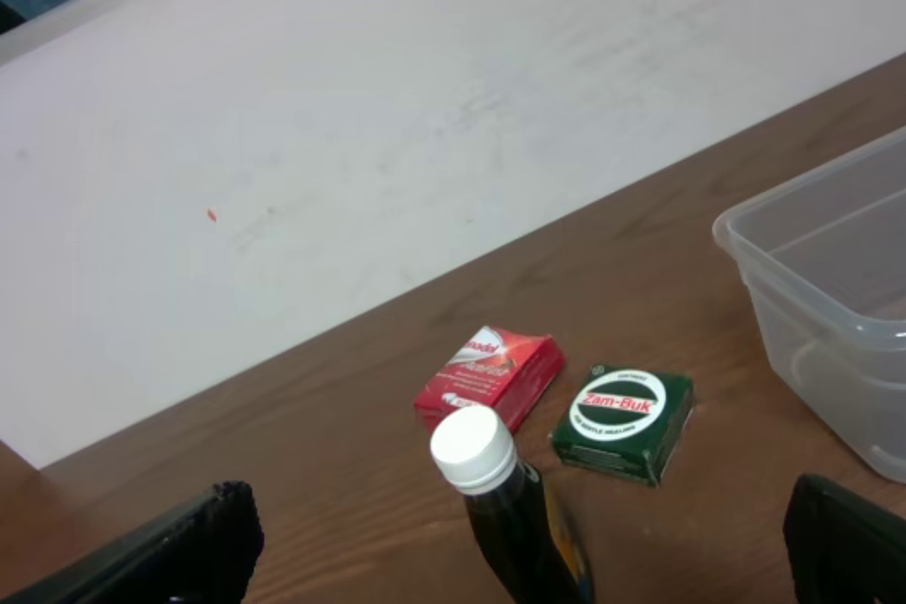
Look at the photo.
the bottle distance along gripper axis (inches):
3
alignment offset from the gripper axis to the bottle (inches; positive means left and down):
[0, 4]
